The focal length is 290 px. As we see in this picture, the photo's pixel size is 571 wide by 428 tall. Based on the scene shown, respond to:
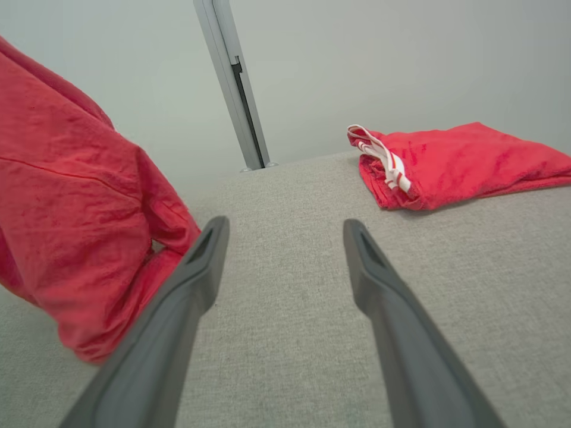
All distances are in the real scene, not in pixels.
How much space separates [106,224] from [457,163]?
327 mm

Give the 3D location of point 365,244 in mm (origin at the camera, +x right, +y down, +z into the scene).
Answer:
(26, 10, 96)

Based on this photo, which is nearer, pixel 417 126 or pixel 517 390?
pixel 517 390

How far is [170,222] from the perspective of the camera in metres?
0.244

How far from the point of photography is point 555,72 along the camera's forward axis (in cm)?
60.2

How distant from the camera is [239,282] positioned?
0.254 metres

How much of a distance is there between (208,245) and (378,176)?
276mm

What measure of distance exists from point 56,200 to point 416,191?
0.904 feet

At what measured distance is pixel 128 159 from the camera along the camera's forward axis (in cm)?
21.8

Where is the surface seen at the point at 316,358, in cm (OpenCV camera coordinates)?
(2.0, 9.6, 19.1)

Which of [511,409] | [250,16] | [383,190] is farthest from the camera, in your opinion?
[250,16]

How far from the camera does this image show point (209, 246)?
91mm

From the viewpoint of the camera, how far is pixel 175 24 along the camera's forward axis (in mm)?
581

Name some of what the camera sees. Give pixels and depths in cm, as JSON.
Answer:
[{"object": "table", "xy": [505, 267], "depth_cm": 21.5}]

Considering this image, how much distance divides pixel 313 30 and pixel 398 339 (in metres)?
0.656

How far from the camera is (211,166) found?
2.472 feet

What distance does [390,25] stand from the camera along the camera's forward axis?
0.570m

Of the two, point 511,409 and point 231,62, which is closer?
point 511,409
